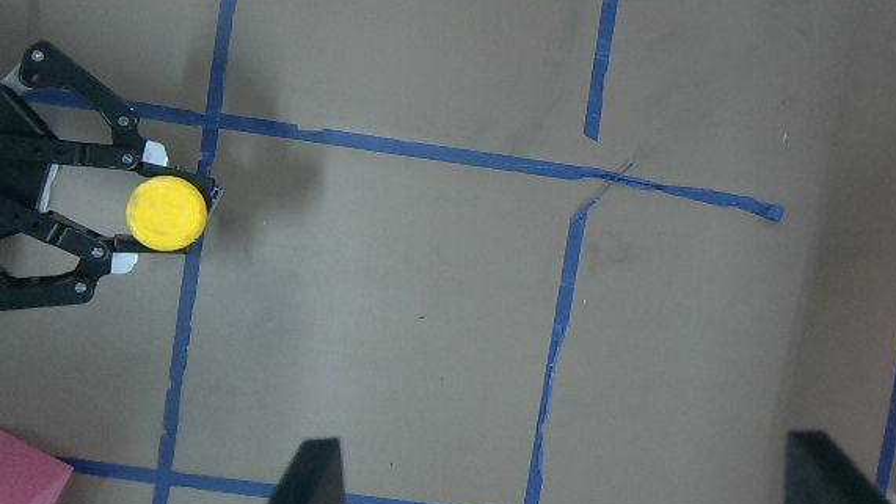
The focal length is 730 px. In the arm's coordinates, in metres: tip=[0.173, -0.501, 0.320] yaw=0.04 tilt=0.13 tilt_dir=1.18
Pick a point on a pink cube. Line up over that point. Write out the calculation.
Pink cube: at (33, 478)
Where the gripper would land: (503, 283)
Gap right in the image: about -0.293 m
Gap up in the image: about -0.109 m
Image right, in the arm's axes = (cos(yaw), sin(yaw)) = (cos(0.04), sin(0.04)) = (0.999, 0.040)
Image up, in the arm's axes = (-sin(yaw), cos(yaw)) = (-0.040, 0.999)
Move = gap right * image right + gap up * image up = -0.293 * (0.999, 0.040) + (-0.109) * (-0.040, 0.999) = (-0.288, -0.121) m
Target = tip + move = (0.173, -0.501) + (-0.288, -0.121) = (-0.115, -0.622) m
Distance to move = sqrt((-0.288)^2 + (-0.121)^2) = 0.312 m
Lined up before the move (within 0.02 m)? 0.312 >= 0.02, so no
